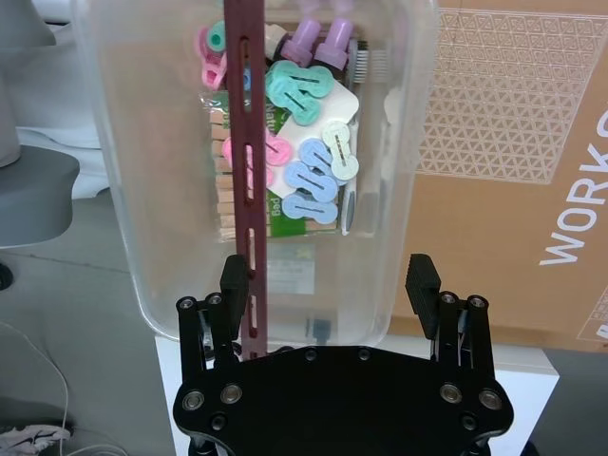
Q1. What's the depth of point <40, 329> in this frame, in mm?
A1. 1241

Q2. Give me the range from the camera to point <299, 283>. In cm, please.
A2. 34.5

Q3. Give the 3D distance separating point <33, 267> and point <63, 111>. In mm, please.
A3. 850

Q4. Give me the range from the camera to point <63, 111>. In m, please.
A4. 0.505

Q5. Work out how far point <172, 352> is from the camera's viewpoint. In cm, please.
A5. 46.8

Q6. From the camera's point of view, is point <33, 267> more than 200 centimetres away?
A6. no

